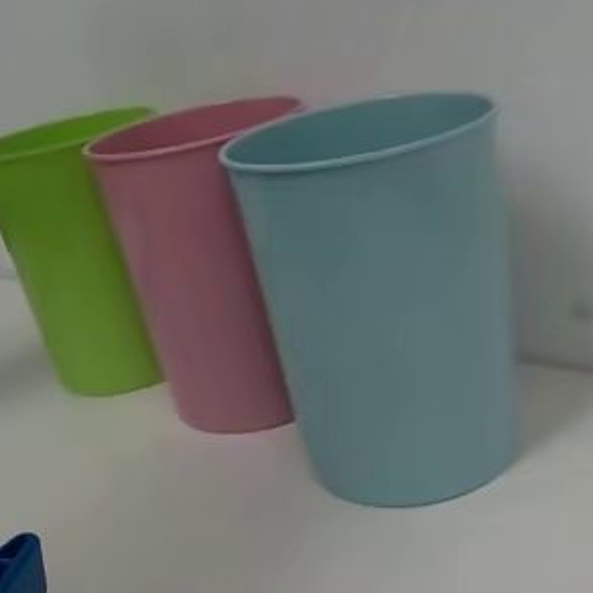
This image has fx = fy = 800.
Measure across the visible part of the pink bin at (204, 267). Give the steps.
Real size ≈ 25.6 cm
Edge pixels: (185, 420), (195, 107)
Size in pixels = √((195 - 185)² + (420 - 107)²) = 313 px
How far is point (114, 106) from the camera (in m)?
0.775
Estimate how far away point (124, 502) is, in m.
0.558
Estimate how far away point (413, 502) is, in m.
0.494
